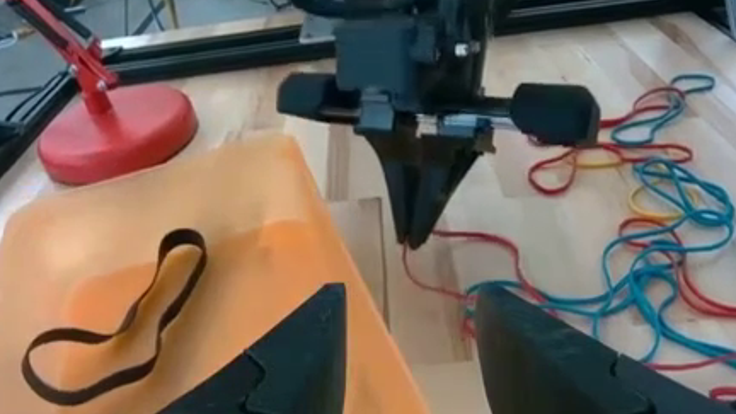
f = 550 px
In this photo, of the spot at (121, 108) and the spot at (319, 178), the one closer to the camera is the spot at (319, 178).
In this photo, of the spot at (707, 193) and the spot at (373, 106), the one closer to the camera is the spot at (373, 106).
In this photo, of the spot at (447, 307) and the spot at (154, 96), the one closer to the camera is the spot at (447, 307).
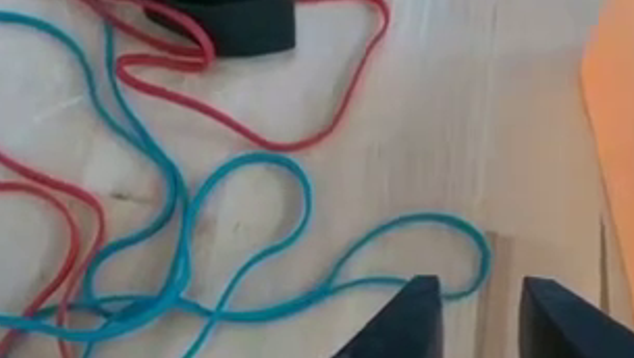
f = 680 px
In this photo, of the spot at (373, 348) and the spot at (285, 307), the one closer to the camera is the spot at (373, 348).
